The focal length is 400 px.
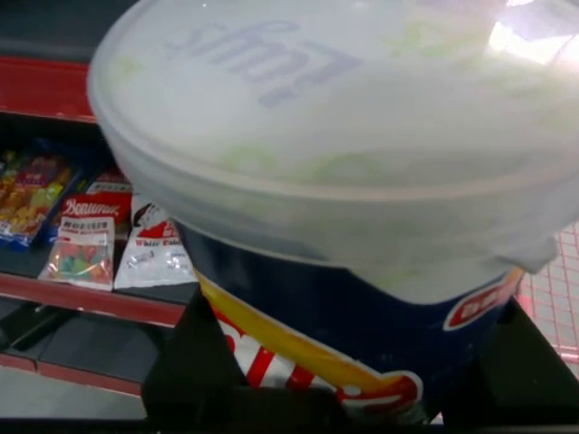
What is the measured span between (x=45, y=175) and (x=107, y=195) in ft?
0.51

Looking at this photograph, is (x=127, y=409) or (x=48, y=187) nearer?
(x=48, y=187)

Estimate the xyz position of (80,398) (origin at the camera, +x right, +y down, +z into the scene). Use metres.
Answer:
(-0.514, 0.446, 0.988)

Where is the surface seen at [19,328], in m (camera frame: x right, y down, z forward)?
(-0.658, 0.273, 0.988)

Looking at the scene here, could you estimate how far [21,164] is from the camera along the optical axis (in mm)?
773

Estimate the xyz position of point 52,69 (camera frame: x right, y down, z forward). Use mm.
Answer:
(-169, -106, 288)

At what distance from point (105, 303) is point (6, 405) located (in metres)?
0.61

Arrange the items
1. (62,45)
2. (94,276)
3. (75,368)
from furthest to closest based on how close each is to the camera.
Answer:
(75,368) → (94,276) → (62,45)

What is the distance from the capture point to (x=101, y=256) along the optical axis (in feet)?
2.13

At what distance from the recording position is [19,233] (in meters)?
0.68

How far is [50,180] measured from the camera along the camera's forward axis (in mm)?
748

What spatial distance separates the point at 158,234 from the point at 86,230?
4.94 inches

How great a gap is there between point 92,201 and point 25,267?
0.15m

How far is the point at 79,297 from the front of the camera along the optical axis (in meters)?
0.66

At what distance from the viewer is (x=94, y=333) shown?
1011 millimetres

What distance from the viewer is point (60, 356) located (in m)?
0.99

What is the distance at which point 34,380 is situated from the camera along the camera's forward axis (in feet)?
3.33

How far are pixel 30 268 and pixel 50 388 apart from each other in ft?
1.67

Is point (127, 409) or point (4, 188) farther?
point (127, 409)

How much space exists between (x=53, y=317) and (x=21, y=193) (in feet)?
1.38

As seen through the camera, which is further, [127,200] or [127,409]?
[127,409]

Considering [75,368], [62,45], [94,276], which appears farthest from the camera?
[75,368]

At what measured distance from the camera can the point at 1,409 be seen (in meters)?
0.99
